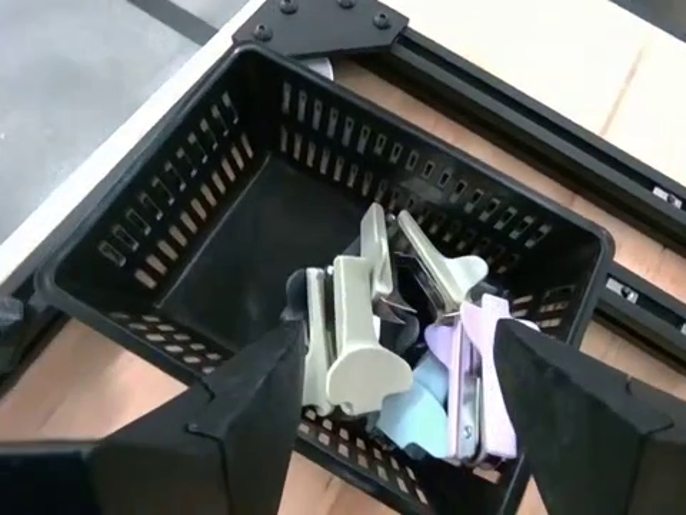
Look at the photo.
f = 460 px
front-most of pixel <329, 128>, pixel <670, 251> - pixel <329, 128>
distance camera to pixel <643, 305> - 0.19 m
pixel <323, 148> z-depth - 0.20 m
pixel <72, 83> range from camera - 1.20 m
